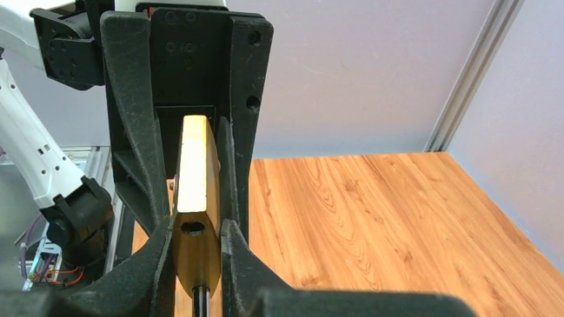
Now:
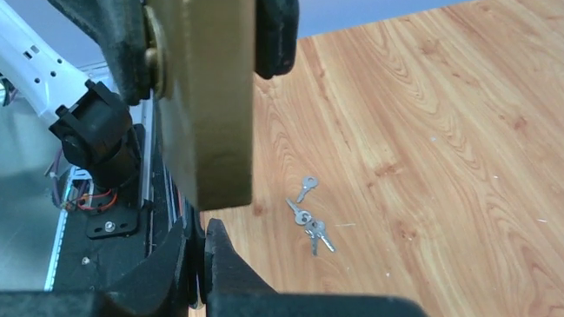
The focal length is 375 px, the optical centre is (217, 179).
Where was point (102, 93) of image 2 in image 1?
[93, 187]
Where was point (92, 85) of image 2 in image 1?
[86, 180]
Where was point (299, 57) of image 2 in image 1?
[252, 176]
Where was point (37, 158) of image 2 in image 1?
[7, 225]
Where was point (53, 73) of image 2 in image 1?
[57, 167]
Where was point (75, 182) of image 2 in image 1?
[42, 255]
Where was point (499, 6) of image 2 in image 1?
[400, 163]
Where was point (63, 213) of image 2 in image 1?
[28, 283]
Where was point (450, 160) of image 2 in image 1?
[358, 280]
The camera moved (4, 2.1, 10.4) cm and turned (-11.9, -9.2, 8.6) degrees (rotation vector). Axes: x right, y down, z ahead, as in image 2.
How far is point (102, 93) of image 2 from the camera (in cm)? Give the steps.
In image 1: (93, 187)
Lens distortion: small
Corrected for the turn = (93, 187) rotated by (11.9, 9.2, -8.6) degrees = (153, 123)
Shift in x = 153 - 102 = 51 px
Pixels from centre = 153 - 217 = -64 px
Depth = (focal length · move right - pixels from centre · move ahead) / shift = (375 · 4 - (-64) · 10.4) / 51 = (1500 - (-665.6)) / 51 = 2165.6 / 51 = 42.5 cm
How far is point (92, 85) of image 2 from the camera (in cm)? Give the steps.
In image 1: (86, 180)
Lens distortion: small
Corrected for the turn = (86, 180) rotated by (11.9, 9.2, -8.6) degrees = (145, 118)
Shift in x = 145 - 92 = 53 px
Pixels from centre = 145 - 217 = -72 px
Depth = (focal length · move right - pixels from centre · move ahead) / shift = (375 · 4 - (-72) · 10.4) / 53 = (1500 - (-748.8)) / 53 = 2248.8 / 53 = 42.4 cm
